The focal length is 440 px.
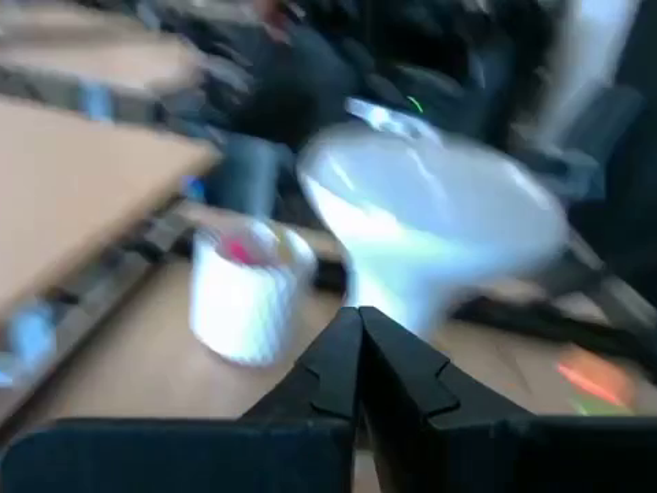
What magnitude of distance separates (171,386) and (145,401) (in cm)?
2.9

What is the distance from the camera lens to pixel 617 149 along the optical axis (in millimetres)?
2860

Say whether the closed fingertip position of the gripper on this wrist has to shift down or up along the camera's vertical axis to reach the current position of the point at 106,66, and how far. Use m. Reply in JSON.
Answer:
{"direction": "up", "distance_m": 0.830}

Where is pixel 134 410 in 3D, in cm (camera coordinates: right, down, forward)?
(-18.1, 15.3, 40.7)

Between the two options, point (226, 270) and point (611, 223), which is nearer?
point (226, 270)

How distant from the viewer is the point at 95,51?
219.6cm

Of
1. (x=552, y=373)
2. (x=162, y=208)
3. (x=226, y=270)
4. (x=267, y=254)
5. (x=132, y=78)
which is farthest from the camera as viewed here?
(x=132, y=78)

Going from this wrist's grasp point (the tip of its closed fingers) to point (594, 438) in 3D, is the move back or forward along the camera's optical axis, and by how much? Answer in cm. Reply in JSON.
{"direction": "back", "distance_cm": 7.4}

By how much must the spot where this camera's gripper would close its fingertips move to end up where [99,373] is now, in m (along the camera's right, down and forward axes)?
(-0.238, 0.107, 0.327)

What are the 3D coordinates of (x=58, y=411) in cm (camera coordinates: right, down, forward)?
(-24.2, 14.8, 38.9)

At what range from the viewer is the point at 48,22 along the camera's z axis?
2.330 meters

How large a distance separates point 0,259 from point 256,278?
1.328ft

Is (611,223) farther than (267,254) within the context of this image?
Yes

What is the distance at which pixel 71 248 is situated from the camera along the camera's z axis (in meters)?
0.646

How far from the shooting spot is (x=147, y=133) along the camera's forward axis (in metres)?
1.178

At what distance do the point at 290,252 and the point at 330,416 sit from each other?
455 millimetres

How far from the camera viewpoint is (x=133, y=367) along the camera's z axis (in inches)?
17.75

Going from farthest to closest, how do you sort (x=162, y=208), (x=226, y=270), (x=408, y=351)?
(x=162, y=208) > (x=226, y=270) > (x=408, y=351)

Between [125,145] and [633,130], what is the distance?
2974 mm

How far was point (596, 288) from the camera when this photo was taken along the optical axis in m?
0.615

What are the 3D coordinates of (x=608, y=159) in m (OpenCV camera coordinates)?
(1.812, -0.562, 2.880)

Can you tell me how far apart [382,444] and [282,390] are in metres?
0.028

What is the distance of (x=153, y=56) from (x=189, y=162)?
5.498 ft

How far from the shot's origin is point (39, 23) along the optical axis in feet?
7.369

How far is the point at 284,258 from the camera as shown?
1.664 feet

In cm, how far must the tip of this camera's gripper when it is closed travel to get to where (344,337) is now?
2.5

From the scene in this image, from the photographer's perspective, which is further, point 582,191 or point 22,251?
point 582,191
